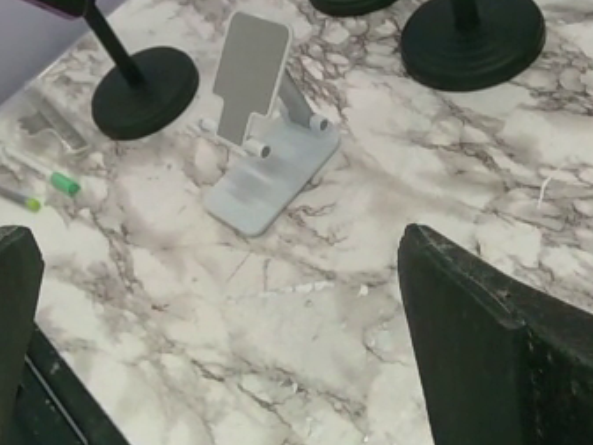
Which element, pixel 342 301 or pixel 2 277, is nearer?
pixel 2 277

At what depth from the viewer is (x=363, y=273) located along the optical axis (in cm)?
47.6

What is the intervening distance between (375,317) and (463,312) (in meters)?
0.349

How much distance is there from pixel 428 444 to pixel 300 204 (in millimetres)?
196

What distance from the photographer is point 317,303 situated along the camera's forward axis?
1.553ft

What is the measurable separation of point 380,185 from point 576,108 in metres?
0.146

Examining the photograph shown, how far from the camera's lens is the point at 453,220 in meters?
0.475

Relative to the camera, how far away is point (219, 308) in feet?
1.630

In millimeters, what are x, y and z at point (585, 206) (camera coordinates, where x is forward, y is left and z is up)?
(451, -182, 11)

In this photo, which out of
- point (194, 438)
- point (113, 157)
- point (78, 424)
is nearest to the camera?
point (194, 438)

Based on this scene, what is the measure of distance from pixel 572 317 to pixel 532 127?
1.405 ft

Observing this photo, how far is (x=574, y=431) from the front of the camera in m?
0.075

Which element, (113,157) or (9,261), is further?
(113,157)

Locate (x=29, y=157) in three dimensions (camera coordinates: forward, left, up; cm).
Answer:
(66.5, 26.6, 6.4)

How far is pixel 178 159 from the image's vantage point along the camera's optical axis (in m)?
0.596

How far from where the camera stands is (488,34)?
21.20 inches

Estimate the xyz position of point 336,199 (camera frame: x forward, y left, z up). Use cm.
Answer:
(51.7, -2.9, 1.8)

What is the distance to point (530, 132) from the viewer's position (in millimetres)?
495

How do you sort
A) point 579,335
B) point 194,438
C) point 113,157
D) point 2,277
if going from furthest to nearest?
1. point 113,157
2. point 194,438
3. point 2,277
4. point 579,335

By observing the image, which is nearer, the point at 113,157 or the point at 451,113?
the point at 451,113

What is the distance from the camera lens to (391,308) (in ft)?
1.492

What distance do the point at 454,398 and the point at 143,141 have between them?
0.546 meters

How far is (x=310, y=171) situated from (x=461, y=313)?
0.424 metres
